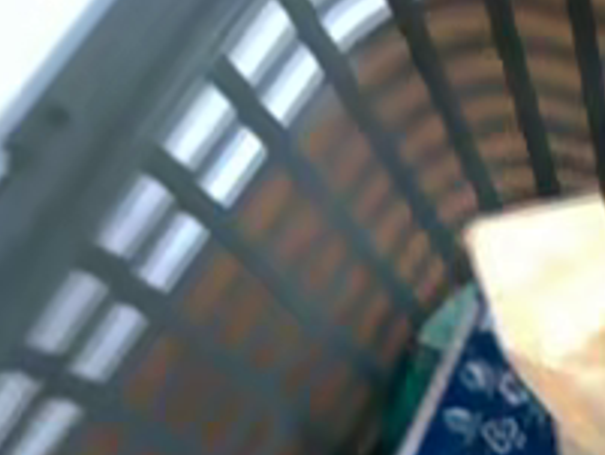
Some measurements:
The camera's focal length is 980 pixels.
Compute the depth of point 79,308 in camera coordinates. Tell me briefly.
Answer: About 30.8 cm from the camera.
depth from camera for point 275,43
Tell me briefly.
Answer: Maybe 33.4 cm.
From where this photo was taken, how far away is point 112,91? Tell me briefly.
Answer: Its depth is about 29.4 cm.
